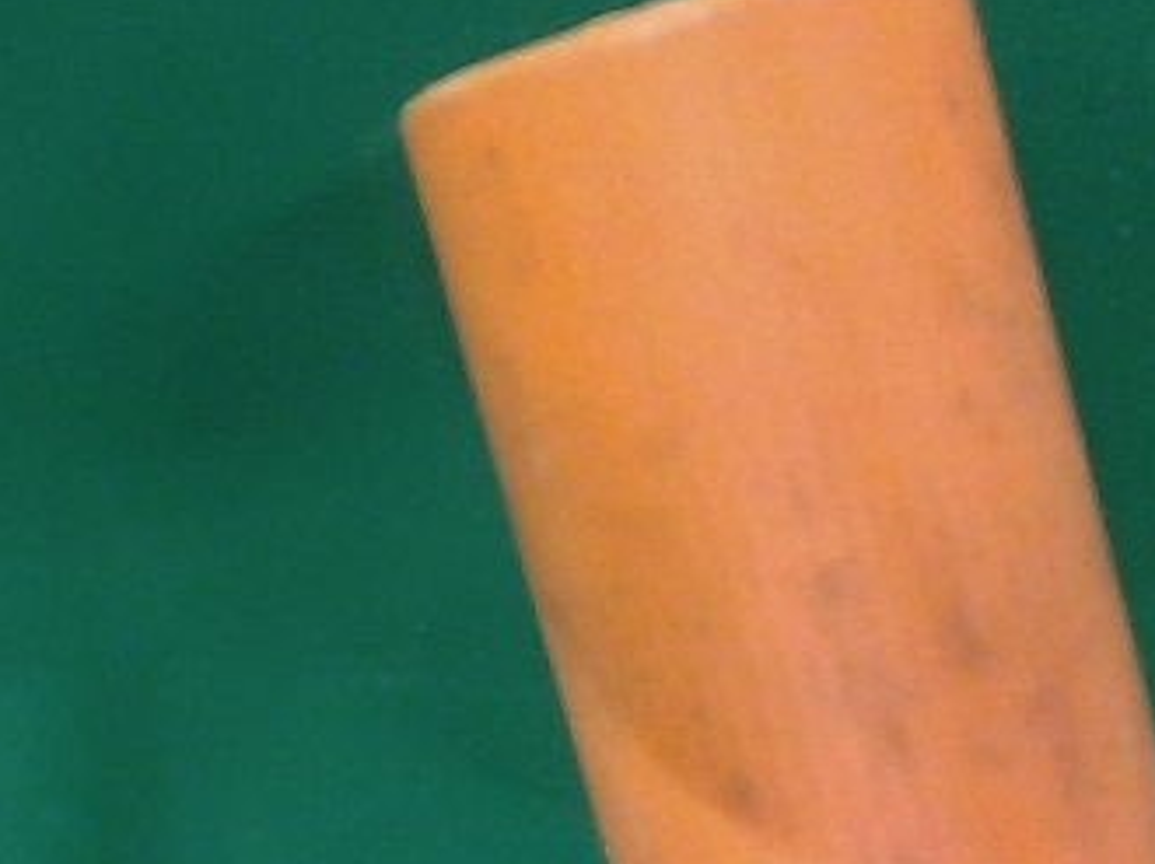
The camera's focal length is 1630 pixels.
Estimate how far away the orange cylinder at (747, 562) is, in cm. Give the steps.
Actual span: about 4.4 cm
Endpoints: (539, 618), (1087, 473)
Span in the image = sqrt((1087 - 539)^2 + (618 - 473)^2) = 567 px
Distance from the camera = focal length * actual span / span in the image = 1630 * 4.4 / 567 = 12.6 cm
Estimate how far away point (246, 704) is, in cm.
15.3
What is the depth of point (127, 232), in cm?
14.8
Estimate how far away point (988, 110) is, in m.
0.128
